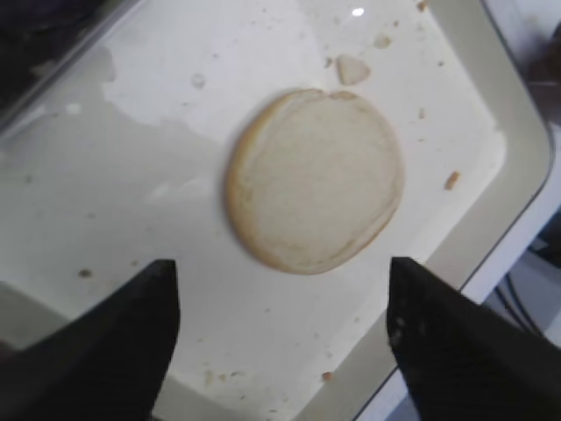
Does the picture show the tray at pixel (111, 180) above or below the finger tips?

above

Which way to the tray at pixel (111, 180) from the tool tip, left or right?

left

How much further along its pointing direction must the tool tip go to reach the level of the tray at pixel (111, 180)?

6.7 centimetres

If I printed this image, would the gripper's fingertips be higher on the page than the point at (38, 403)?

yes

